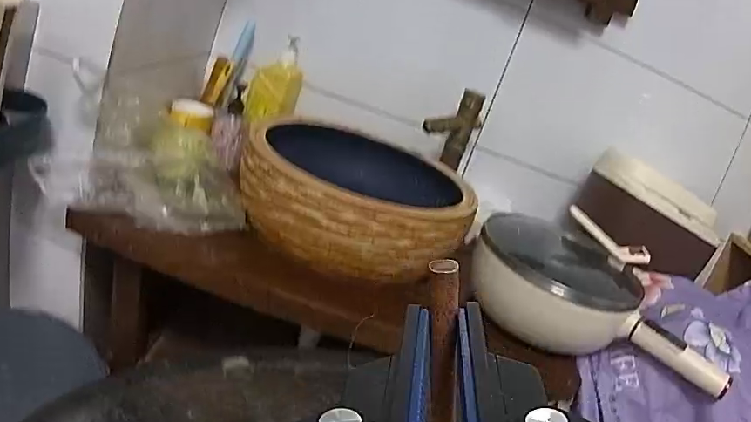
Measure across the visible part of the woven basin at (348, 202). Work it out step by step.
Physical span ≈ 33.9 cm
Edge pixels: (240, 166), (460, 243)
Apparent span = √((460 − 240)² + (243 − 166)²) = 233 px
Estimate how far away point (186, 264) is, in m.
0.657
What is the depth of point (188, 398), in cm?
44.0
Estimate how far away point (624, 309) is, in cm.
73.9
